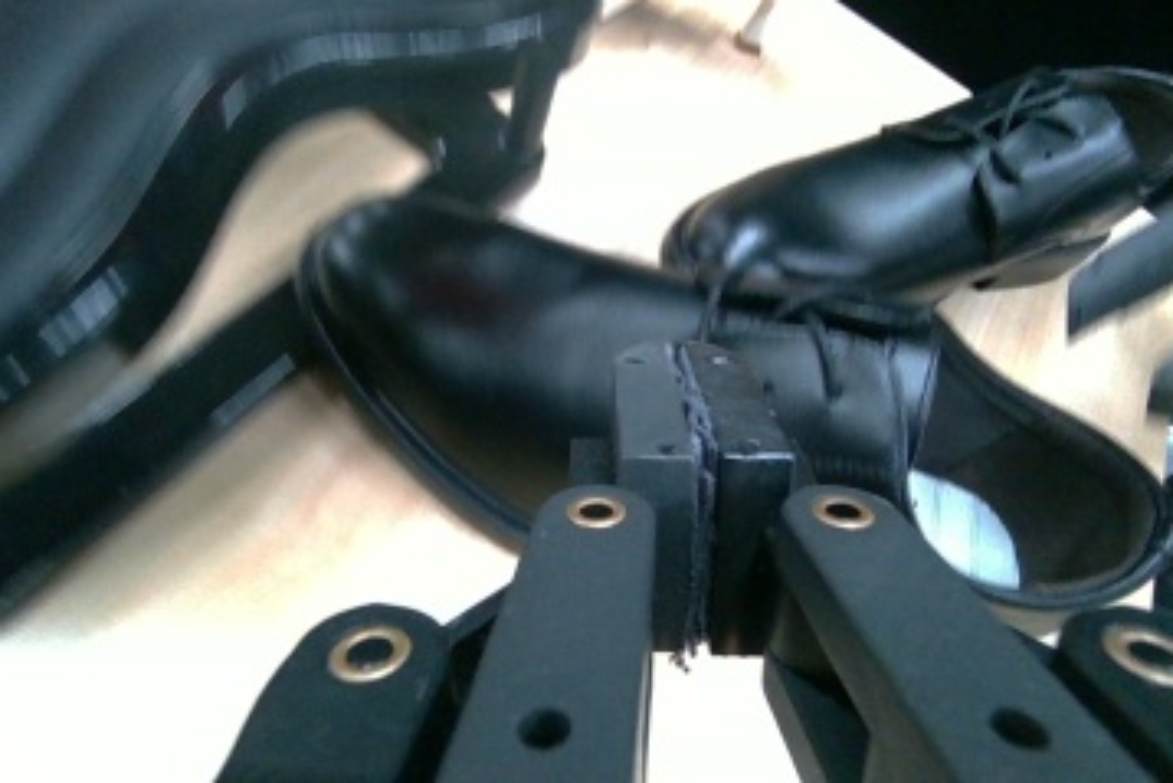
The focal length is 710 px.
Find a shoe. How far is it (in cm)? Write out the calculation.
Position in the image: (971, 201)
Opposite edges: (908, 125), (966, 282)
Apparent size = sqrt((966 - 908)^2 + (282 - 125)^2) = 167 px
Actual size: about 7.5 cm
Distance = focal length * actual size / apparent size = 710 * 7.5 / 167 = 31.9 cm
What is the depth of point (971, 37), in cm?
112.9
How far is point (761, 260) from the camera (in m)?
0.277
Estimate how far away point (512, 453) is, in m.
0.214
